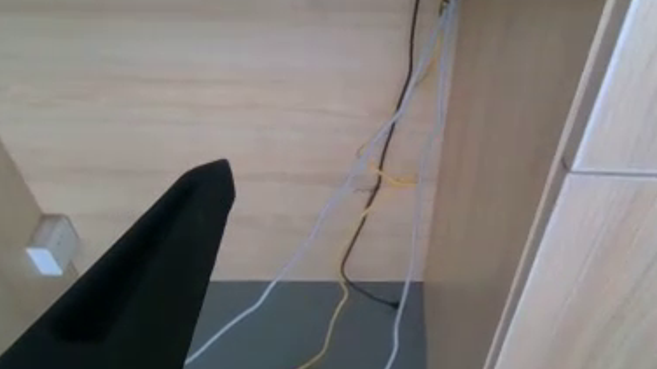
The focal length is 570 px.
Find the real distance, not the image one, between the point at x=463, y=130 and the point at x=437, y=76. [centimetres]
around 14.6 cm
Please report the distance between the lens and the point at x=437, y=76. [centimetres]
around 84.1 cm
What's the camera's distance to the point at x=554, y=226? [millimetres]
around 414 mm
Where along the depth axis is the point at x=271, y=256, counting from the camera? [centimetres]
around 121.5 cm
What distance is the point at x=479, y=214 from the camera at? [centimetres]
around 62.2 cm
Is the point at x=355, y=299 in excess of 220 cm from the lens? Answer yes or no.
no
